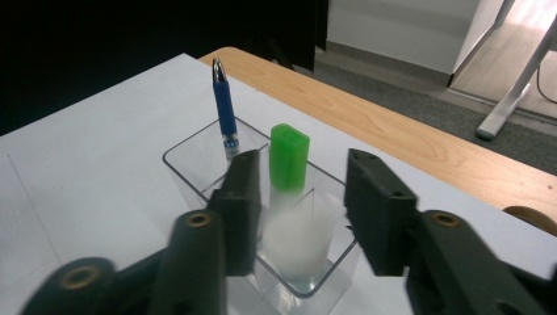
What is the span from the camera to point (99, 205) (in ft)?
0.960

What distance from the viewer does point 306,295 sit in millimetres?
135

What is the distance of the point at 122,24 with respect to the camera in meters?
1.068

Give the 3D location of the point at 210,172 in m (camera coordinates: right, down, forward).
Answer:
(-0.050, 0.012, 0.215)

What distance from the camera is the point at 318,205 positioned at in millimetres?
186

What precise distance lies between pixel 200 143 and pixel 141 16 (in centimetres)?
114.8

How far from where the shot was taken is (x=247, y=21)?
1.409 m

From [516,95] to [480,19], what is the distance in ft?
1.315

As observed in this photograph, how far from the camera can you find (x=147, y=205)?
0.288m

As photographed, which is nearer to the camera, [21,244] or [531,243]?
[531,243]

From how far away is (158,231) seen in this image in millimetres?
265

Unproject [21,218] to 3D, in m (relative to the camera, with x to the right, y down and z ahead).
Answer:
(-0.259, 0.062, 0.287)

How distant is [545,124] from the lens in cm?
121.5

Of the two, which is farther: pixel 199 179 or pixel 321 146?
pixel 321 146

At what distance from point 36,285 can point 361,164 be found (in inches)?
11.53

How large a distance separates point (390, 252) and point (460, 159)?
309mm

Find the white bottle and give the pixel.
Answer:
(296, 236)

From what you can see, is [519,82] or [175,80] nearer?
[175,80]
